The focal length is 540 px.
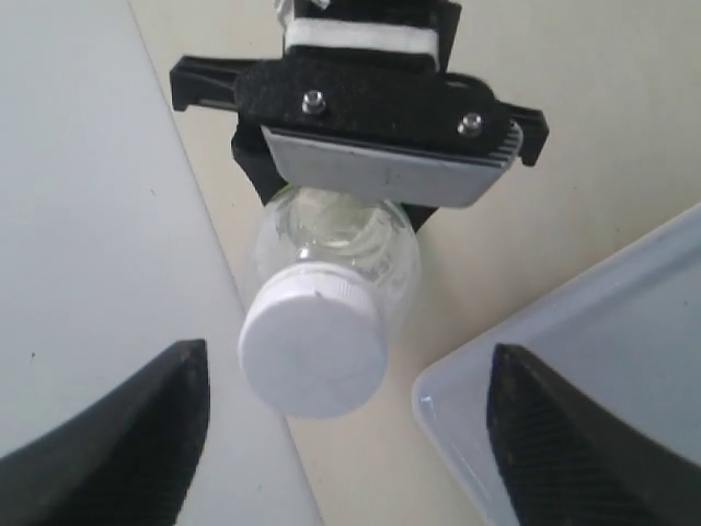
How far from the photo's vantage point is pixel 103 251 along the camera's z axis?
0.37 meters

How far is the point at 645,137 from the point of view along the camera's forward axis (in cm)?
27.0

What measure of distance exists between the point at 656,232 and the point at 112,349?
1.073 ft

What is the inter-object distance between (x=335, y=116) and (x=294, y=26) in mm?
36

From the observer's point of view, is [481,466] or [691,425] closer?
[691,425]

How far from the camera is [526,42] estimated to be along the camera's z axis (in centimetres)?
29.4

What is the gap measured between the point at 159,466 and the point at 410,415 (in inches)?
12.01

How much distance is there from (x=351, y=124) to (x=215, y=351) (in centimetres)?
32.1

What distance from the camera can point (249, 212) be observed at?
16.86 inches

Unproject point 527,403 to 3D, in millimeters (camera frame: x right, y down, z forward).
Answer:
(32, 30, 99)

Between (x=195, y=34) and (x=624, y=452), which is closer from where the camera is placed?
(x=624, y=452)

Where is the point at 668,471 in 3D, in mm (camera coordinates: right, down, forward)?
(42, 31, 72)

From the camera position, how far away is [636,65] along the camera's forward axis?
0.876 feet

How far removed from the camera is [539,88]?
0.29 meters

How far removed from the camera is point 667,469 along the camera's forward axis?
7.2cm

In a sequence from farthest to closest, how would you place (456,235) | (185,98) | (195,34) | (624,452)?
(195,34) > (456,235) > (185,98) > (624,452)

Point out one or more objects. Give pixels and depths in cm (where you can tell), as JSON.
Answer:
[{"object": "tray", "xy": [592, 363], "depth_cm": 30.0}, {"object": "bottle cap", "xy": [314, 345]}]

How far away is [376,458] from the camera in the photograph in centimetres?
40.0
